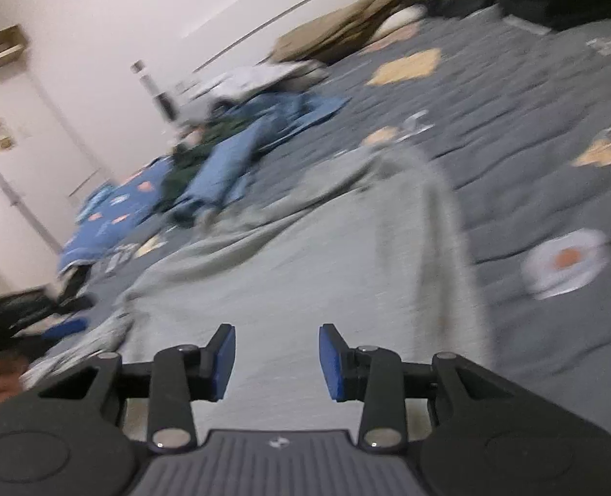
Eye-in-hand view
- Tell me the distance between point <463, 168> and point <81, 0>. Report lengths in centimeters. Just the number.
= 241.2
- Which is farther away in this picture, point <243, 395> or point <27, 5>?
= point <27, 5>
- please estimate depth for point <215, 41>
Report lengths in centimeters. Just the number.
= 165.7
